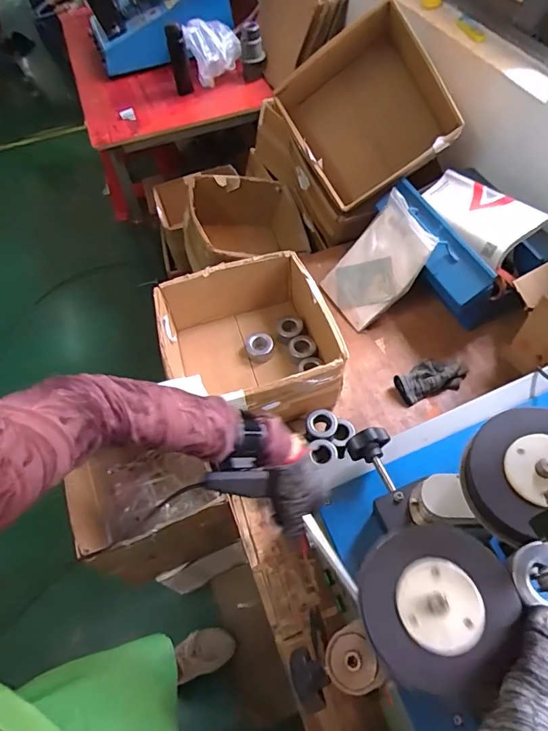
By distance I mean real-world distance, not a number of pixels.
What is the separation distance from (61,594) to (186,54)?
1.767m

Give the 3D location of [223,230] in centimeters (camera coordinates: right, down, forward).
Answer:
(-17.0, -45.5, 152.2)

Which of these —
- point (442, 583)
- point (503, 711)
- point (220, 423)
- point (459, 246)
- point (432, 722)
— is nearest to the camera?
point (503, 711)

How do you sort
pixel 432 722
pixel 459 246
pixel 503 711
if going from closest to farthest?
pixel 503 711 → pixel 432 722 → pixel 459 246

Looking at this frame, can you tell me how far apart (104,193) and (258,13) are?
3.447 feet

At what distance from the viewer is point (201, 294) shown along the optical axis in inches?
39.65

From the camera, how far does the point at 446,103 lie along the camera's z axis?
3.467 ft

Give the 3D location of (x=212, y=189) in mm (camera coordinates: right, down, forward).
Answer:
(-190, -545, 1402)

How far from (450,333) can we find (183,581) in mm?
1005

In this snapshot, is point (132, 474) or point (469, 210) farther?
point (132, 474)

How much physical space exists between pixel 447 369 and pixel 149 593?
41.99 inches

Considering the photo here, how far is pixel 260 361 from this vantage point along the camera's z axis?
103.0 cm

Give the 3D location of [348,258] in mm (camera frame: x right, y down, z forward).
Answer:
(182, -259, 1101)

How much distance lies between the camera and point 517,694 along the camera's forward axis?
0.331 m

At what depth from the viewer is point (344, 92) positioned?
1153 millimetres

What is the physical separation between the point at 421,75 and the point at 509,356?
691mm

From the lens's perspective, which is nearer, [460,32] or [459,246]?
[459,246]

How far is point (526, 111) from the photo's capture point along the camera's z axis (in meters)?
1.044

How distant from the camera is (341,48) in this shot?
1.019m

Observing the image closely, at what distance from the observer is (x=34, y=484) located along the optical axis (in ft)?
1.062

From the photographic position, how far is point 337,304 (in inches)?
44.06

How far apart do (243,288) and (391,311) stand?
0.364m

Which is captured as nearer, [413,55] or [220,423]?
[220,423]
